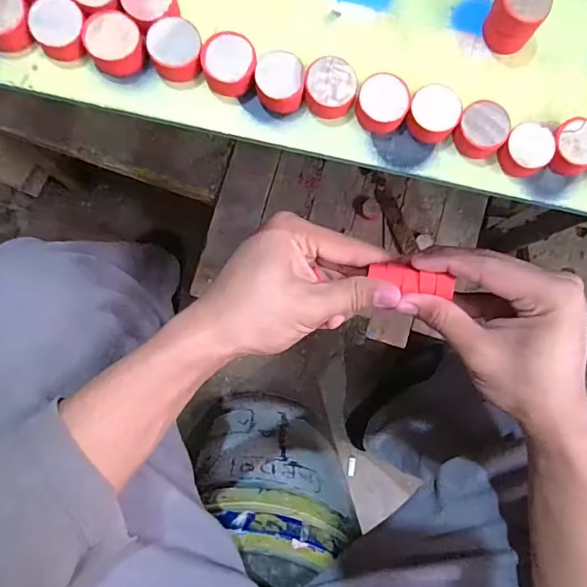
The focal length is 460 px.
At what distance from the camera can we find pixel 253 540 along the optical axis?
15.71 inches

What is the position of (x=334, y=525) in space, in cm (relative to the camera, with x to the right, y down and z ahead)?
(4.2, 22.8, 43.6)

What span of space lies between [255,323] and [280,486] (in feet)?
0.949

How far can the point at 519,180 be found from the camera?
203 mm

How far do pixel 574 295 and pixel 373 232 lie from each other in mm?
320

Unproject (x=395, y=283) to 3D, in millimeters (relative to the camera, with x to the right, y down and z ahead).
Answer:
(63, -5, 275)

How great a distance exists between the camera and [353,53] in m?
0.202

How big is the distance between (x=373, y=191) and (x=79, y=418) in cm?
40.6

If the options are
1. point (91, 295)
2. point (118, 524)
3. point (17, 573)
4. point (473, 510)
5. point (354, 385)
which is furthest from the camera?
point (354, 385)

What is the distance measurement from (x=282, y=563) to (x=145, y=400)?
0.804ft

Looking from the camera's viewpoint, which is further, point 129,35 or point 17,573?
point 17,573

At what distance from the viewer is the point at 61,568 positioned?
24.8 cm

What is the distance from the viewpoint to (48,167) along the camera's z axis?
2.517 ft

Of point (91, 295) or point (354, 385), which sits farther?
point (354, 385)

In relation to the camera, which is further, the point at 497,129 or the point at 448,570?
the point at 448,570

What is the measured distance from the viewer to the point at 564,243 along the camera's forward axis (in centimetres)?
52.6

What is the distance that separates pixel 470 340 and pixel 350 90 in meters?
0.149

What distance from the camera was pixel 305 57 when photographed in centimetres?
19.9

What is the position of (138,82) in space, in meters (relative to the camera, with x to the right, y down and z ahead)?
(-0.065, -0.090, 0.207)

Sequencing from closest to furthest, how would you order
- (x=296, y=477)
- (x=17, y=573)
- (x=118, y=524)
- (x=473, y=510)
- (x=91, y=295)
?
(x=17, y=573) → (x=118, y=524) → (x=91, y=295) → (x=473, y=510) → (x=296, y=477)

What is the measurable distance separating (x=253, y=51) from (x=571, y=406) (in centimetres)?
24.1

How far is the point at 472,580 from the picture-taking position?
0.329 metres

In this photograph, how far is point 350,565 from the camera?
382 mm
